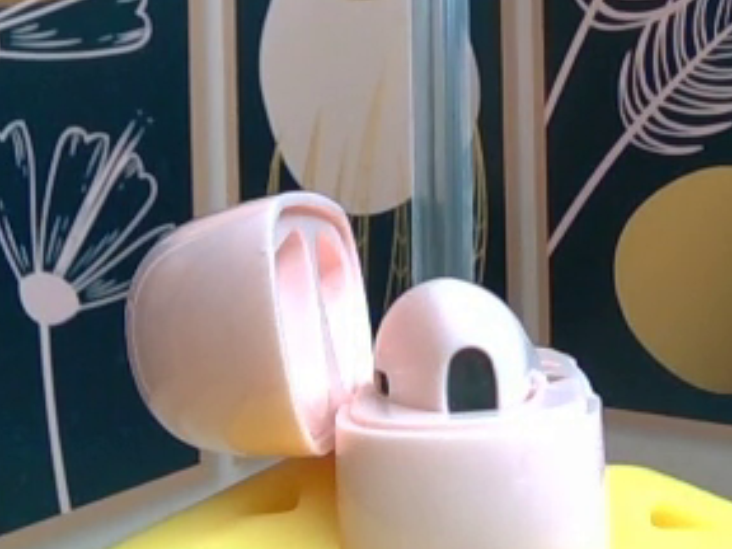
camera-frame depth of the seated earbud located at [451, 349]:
7.3 cm.
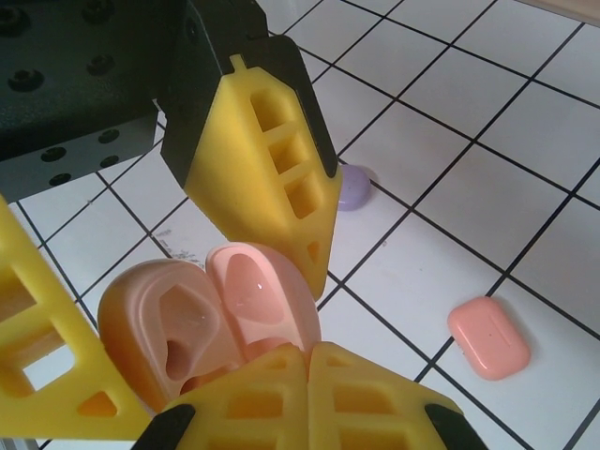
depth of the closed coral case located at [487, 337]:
27.8 cm.
